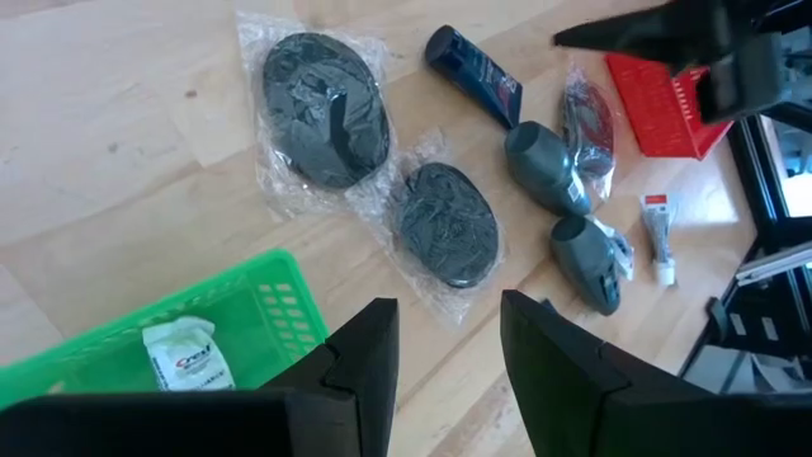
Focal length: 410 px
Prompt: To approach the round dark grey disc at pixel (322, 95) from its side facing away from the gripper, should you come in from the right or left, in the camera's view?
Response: Left.

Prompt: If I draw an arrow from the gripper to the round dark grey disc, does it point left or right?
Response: Left.

